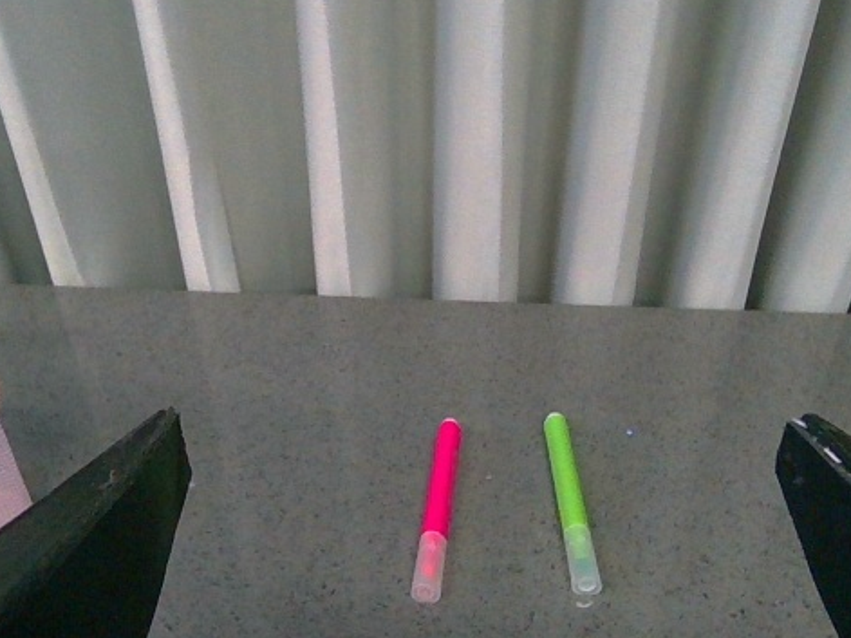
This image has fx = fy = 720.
[INFO] the pink pen separation from fingertips: 342 millimeters
[INFO] gripper-frame up/down to the green marker: down: 261 millimeters
[INFO] gripper lateral delta to the green marker: right: 85 millimeters
[INFO] forward gap from fingertips along the gripper's axis to the green marker: 242 millimeters
